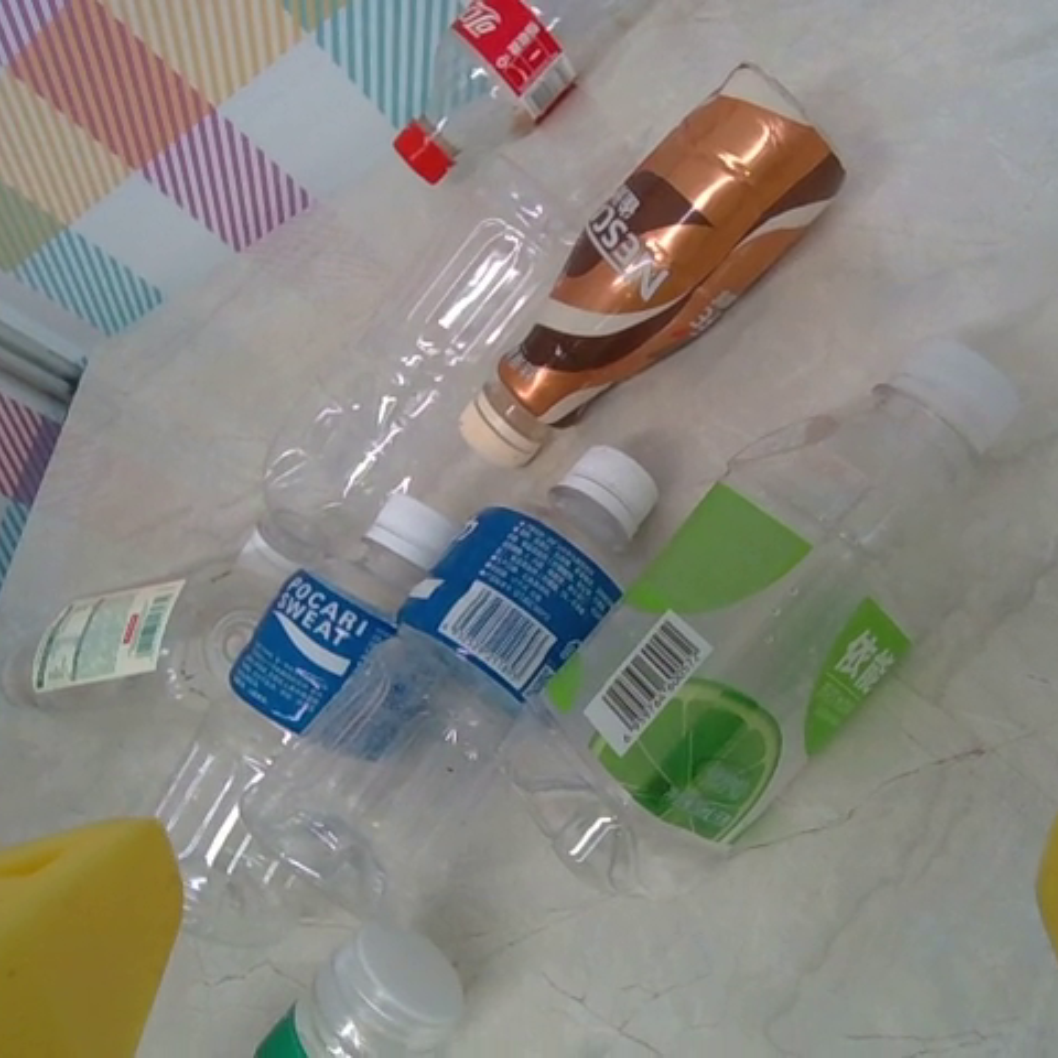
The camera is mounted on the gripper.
Q: Does the green-labelled bottle at (746, 675) lie within pixel columns width / 2 to width?
A: Yes
Q: From the camera's spot, on which side of the red-capped bottle at (479, 80) should I tell someone to look for the green-labelled bottle at (746, 675), right or left?
A: Right
Q: To increase the gap between the brown-labelled bottle at (657, 276) and the green-capped bottle at (371, 1006) by moving only the brown-labelled bottle at (657, 276), do I sweep it left or right in the image?
A: Right
Q: If image x increased to the left instead, would the x of the brown-labelled bottle at (657, 276) minus the x of the green-capped bottle at (371, 1006) be positive or negative?
A: Negative
